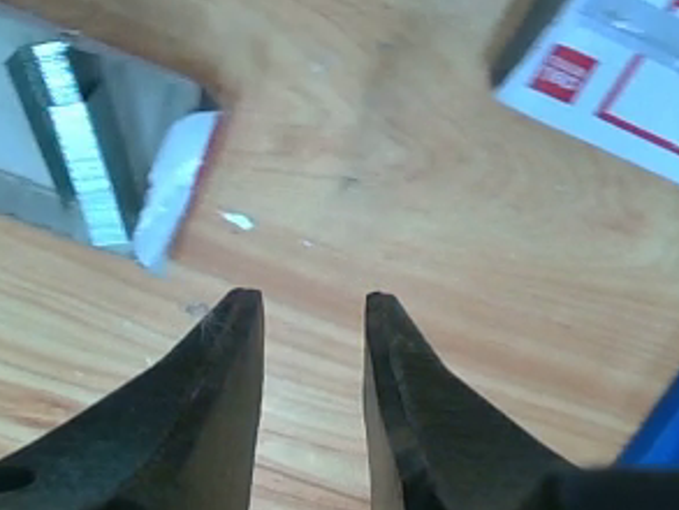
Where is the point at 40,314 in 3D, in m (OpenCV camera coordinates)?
(-0.071, 0.014, 0.215)

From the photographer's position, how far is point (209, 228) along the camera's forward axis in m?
0.201

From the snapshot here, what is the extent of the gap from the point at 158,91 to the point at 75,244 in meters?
0.045

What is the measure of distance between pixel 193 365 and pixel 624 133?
103mm

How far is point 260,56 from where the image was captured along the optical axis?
0.585ft

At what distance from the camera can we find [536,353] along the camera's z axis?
22.0 cm

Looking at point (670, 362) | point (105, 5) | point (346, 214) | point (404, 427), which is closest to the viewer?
point (404, 427)

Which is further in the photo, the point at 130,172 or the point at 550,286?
the point at 550,286

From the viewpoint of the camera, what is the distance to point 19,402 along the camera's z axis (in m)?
0.231

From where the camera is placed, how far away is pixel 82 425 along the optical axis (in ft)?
0.300

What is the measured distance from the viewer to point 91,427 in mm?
90

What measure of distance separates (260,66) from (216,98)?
0.011 m

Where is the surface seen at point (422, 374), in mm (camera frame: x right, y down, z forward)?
(10, 14, 107)

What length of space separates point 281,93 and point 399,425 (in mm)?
105

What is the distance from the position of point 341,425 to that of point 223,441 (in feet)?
0.395

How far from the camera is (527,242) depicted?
202 millimetres

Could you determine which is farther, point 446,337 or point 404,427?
point 446,337

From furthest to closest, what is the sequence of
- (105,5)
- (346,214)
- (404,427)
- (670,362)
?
1. (670,362)
2. (346,214)
3. (105,5)
4. (404,427)

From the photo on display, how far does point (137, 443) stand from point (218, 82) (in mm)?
109

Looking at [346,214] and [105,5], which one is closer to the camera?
[105,5]

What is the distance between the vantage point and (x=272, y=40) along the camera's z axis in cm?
17.6

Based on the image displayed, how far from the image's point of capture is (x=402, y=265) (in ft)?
0.676

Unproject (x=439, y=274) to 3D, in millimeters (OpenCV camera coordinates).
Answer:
(23, 4, 207)
